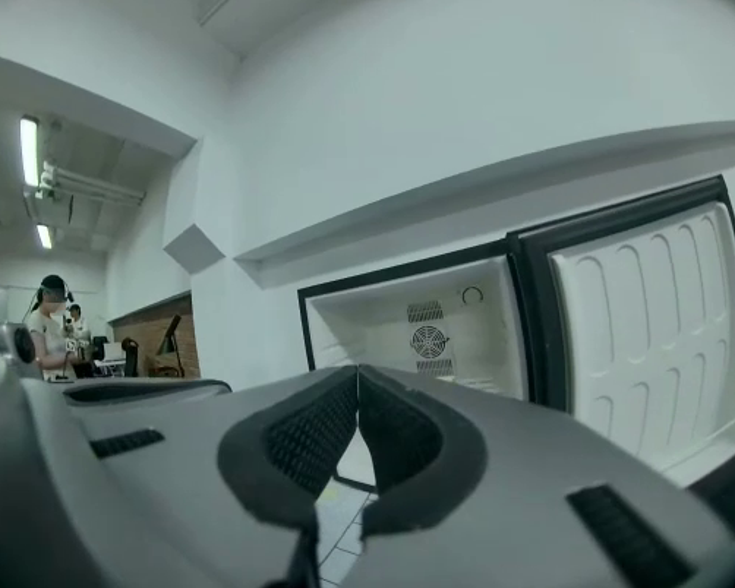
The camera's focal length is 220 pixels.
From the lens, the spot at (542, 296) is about 21.5 centimetres away.
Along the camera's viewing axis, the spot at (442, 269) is 32.3 centimetres out.
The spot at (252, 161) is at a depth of 81.6 centimetres.
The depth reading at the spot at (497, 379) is 46.0 centimetres.
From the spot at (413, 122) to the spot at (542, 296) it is 61.1 centimetres.
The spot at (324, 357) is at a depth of 46.0 centimetres.
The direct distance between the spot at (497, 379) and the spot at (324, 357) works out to 38.7 centimetres.
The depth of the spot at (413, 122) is 53.6 centimetres.
